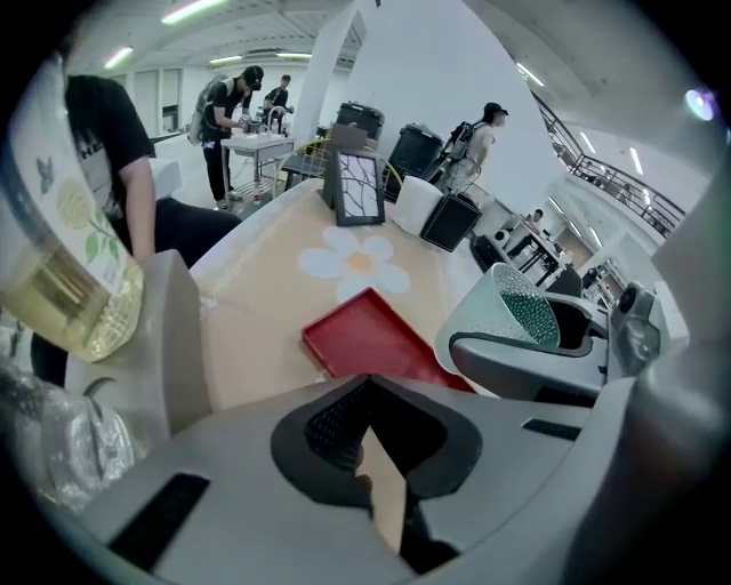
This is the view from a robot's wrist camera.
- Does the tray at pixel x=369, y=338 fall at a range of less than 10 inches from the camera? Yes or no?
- yes
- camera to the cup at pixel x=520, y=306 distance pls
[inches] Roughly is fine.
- approx. 5 inches
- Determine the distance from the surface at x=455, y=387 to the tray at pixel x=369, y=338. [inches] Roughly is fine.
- approx. 5 inches
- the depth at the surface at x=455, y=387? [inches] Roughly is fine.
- approx. 7 inches
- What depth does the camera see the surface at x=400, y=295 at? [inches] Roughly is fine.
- approx. 10 inches
